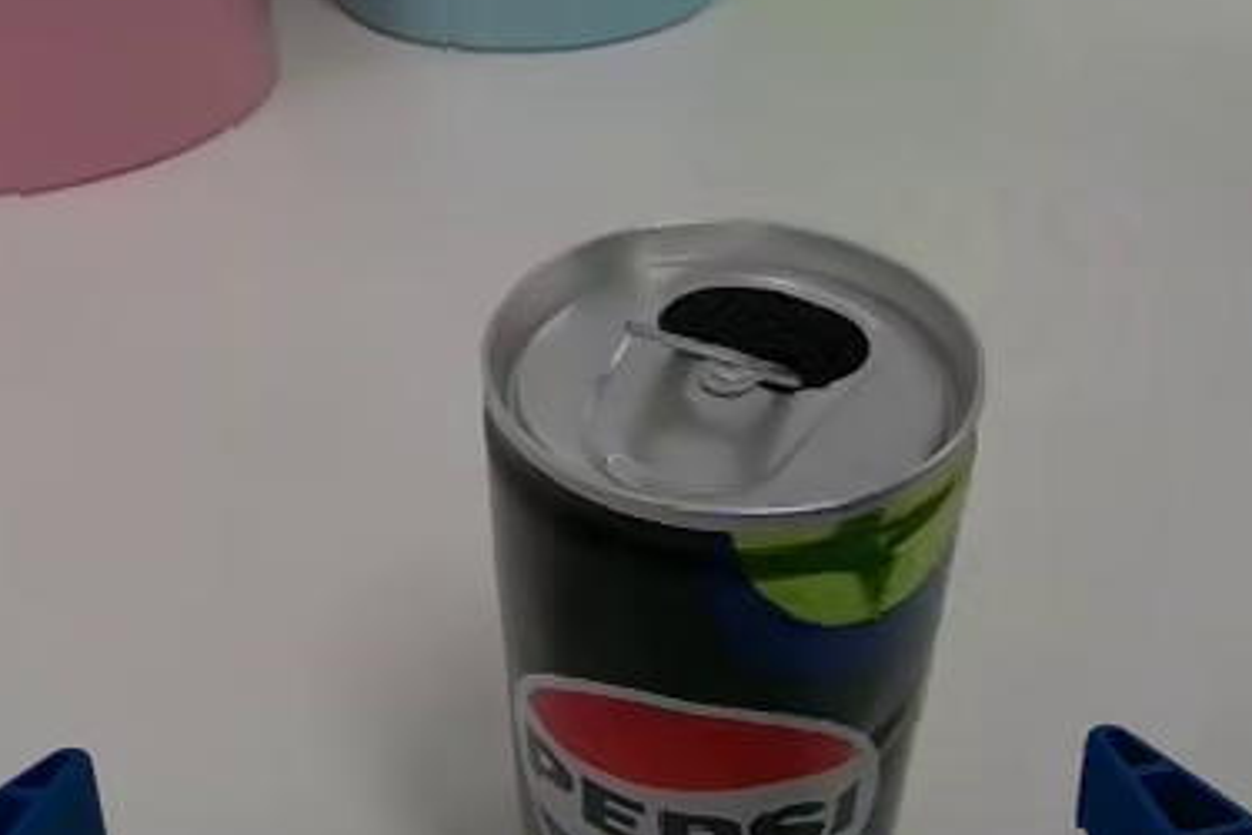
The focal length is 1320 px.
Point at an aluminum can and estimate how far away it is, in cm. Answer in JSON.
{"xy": [732, 619], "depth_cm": 12.5}
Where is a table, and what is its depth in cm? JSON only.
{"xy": [1140, 238], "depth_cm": 34.5}
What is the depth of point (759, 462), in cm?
12.7
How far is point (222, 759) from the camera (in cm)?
22.1
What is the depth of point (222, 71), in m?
0.40
